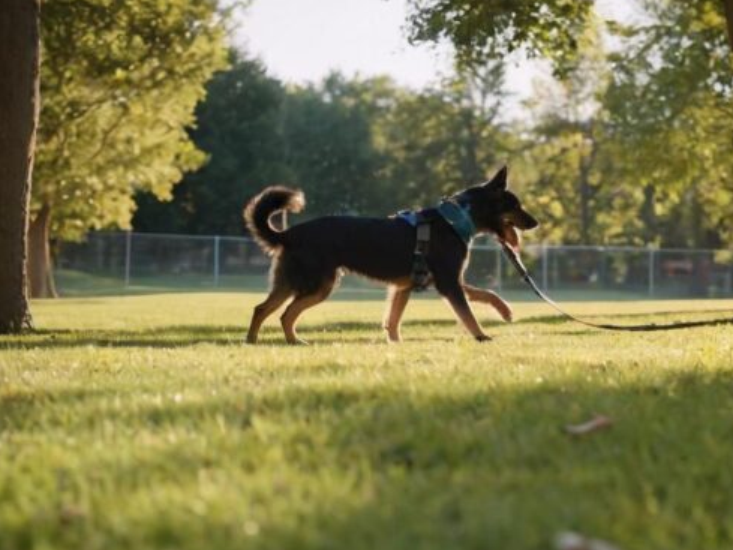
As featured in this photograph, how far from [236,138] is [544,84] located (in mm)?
20477

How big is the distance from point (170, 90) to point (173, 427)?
26.0m

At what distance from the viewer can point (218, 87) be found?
5999cm

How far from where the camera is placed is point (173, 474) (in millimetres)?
2912

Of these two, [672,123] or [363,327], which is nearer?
[363,327]

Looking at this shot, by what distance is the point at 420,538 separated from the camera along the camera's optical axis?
7.45 feet

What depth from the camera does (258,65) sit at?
2459 inches

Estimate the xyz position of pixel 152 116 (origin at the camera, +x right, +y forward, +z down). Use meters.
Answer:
(-6.72, 29.42, -5.00)

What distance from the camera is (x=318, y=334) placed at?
11406 millimetres

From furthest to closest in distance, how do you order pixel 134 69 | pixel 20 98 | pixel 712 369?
pixel 134 69, pixel 20 98, pixel 712 369

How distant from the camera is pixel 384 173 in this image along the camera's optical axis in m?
67.8

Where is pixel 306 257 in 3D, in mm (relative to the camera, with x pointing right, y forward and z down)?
(-573, 8925, -174)

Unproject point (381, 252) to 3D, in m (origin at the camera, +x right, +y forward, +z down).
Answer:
(0.15, 8.98, -0.22)

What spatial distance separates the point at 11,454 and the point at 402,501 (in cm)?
159

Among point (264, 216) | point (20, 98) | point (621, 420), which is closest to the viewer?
point (621, 420)

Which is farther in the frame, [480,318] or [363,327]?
[480,318]

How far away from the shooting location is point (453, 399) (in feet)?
14.1

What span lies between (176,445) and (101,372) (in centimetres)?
296

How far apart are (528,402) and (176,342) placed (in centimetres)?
637

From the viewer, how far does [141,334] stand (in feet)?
38.5

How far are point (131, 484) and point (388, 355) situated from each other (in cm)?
406

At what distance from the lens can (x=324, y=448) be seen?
10.5 feet
